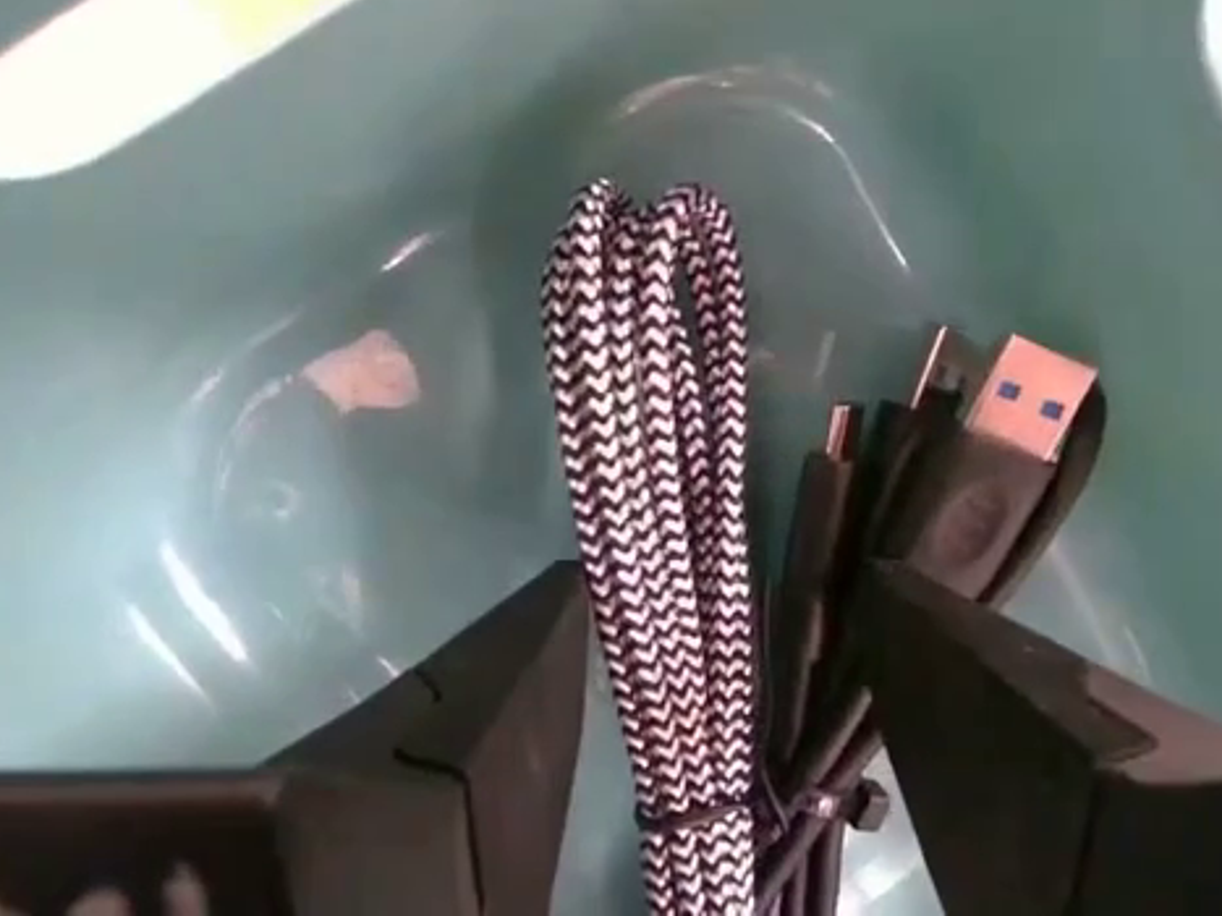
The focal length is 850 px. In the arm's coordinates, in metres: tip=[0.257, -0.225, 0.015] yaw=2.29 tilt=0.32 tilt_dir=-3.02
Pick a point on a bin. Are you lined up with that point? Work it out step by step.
Bin: at (142, 553)
Spot straight below the gripper: (734, 585)
Error right in the picture ≈ -0.078 m
Error up in the picture ≈ 0.003 m
Picture right, in the arm's axes = (cos(yaw), sin(yaw)) = (cos(2.29), sin(2.29)) = (-0.659, 0.752)
Picture up, in the arm's axes = (-sin(yaw), cos(yaw)) = (-0.752, -0.659)
Move = error right · picture right + error up · picture up = -0.078 · (-0.659, 0.752) + 0.003 · (-0.752, -0.659) = (0.049, -0.061) m
Target = tip + move = (0.257, -0.225) + (0.049, -0.061) = (0.306, -0.286) m
Length of the move = √(0.049² + (-0.061)²) = 0.078 m
Lined up (within 0.02 m)? 0.078 ≥ 0.02, so no
